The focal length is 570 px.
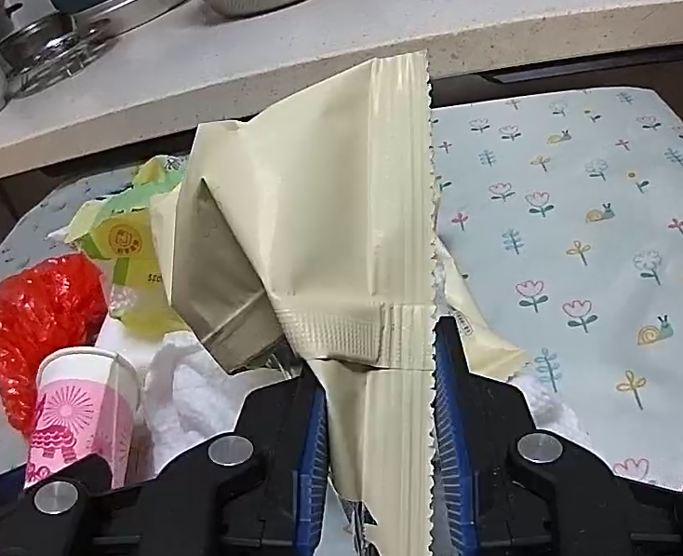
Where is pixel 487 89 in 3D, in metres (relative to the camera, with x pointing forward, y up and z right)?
(0.474, 0.163, 0.127)

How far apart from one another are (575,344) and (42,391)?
26.2cm

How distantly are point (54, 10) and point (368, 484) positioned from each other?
4.214 ft

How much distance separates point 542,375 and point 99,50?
2.738ft

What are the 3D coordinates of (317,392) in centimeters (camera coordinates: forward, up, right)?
(9.5, -1.9, -0.4)

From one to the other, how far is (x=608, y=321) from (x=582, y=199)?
10.3 centimetres

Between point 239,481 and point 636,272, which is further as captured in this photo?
point 636,272

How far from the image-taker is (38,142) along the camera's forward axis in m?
0.588

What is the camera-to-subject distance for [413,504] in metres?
0.090

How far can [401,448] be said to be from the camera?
90mm

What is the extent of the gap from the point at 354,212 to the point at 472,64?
409 millimetres

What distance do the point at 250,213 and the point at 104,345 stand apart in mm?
261

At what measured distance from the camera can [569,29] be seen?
418 mm

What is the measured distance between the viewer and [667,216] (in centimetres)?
30.5

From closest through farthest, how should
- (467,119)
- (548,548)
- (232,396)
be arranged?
(548,548) < (232,396) < (467,119)

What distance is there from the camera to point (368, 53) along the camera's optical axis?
0.467m

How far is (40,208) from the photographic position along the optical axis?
0.616 metres

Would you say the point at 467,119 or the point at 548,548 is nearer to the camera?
the point at 548,548

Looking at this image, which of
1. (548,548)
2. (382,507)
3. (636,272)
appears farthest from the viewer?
(636,272)

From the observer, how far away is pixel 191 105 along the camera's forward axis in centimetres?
52.5

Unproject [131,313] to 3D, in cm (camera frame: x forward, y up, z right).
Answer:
(31.6, -2.3, -12.0)

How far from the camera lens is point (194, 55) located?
0.604m

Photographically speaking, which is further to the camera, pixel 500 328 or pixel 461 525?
pixel 500 328
